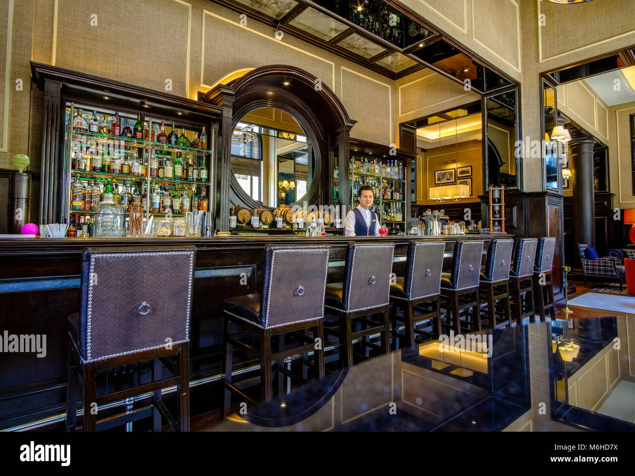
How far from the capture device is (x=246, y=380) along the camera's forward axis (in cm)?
195

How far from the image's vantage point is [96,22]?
361 centimetres

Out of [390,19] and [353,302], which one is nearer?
[353,302]

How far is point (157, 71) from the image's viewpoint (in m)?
3.97

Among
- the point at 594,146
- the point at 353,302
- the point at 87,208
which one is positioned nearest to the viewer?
the point at 353,302

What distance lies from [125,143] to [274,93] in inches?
81.5

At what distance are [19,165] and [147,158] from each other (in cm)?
138

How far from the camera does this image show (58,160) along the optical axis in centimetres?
310

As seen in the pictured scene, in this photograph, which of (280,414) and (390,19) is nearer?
(280,414)

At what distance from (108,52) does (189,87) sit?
2.75 ft

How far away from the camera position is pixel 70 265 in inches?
69.3

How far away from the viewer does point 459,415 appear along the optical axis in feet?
1.80

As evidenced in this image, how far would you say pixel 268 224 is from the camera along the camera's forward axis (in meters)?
4.72

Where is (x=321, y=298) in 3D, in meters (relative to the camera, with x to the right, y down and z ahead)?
(0.02, 0.33, 1.92)

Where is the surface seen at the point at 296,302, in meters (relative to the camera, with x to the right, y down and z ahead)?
(-0.11, 0.34, 1.82)

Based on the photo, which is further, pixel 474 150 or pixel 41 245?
pixel 474 150

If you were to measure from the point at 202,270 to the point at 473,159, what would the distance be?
31.4 ft

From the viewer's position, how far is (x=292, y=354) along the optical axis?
5.91 feet

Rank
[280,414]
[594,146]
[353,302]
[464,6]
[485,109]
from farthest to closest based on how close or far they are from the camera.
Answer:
1. [594,146]
2. [485,109]
3. [464,6]
4. [353,302]
5. [280,414]

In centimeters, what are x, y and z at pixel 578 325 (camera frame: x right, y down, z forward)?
(82, 28, 110)

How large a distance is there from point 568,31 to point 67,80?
6084mm

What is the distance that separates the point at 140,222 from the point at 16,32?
8.56 feet

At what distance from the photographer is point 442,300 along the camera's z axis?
3384mm
